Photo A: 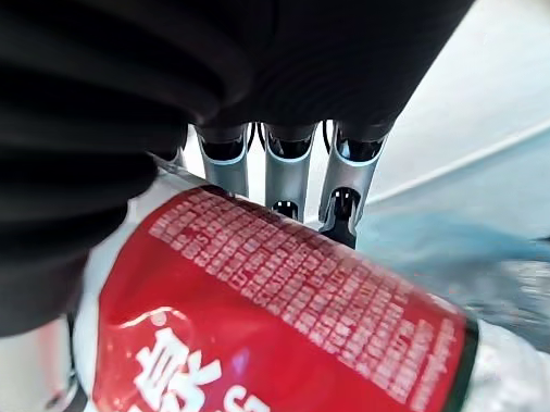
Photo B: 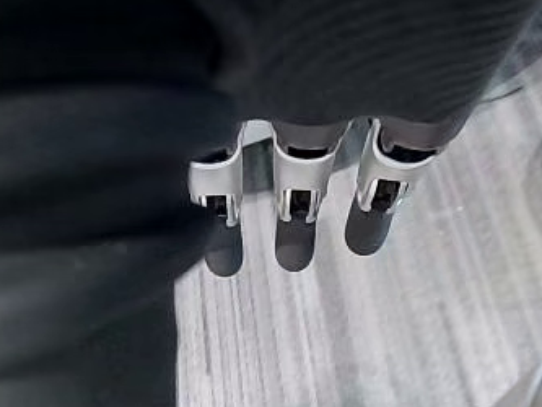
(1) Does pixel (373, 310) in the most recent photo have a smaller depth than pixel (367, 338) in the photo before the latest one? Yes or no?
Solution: No
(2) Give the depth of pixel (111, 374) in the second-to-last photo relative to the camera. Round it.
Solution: 7 centimetres
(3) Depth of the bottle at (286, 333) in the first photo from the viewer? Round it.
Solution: 6 centimetres
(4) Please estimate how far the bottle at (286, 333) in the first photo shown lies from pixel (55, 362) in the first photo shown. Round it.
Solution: 5 centimetres
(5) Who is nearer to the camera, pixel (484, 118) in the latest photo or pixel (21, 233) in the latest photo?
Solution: Pixel (21, 233) in the latest photo
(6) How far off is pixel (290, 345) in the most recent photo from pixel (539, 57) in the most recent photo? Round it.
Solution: 50 centimetres
